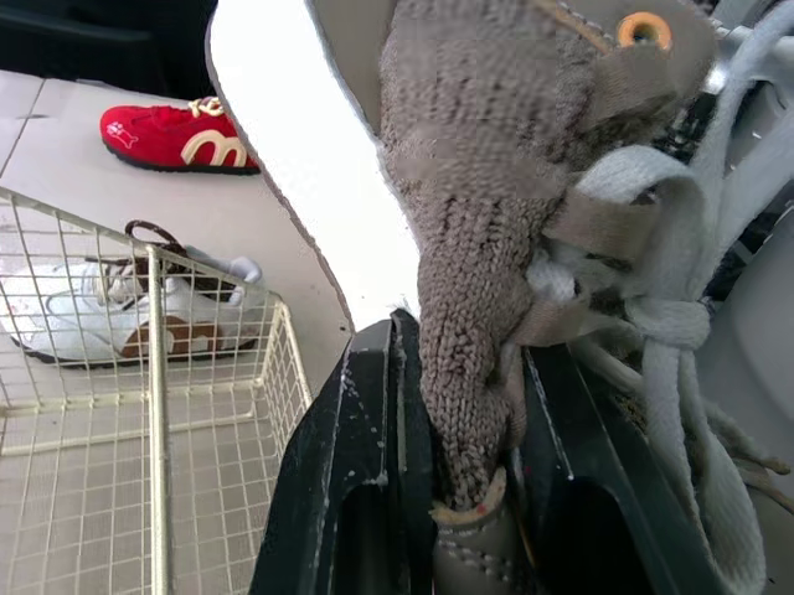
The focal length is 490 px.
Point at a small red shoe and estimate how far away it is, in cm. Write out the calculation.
Pixel: (161, 136)
Edges: (178, 170), (181, 109)
Size in the image = sqrt((181 - 178)^2 + (170 - 109)^2) = 61 px
Physical size ≈ 6.2 cm
Depth = focal length * physical size / size in the image = 490 * 6.2 / 61 = 49.8 cm
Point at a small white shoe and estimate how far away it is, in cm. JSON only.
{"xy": [70, 325], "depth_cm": 28.1}
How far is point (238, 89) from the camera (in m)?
0.13
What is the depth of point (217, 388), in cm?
32.8
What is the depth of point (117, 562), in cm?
24.3
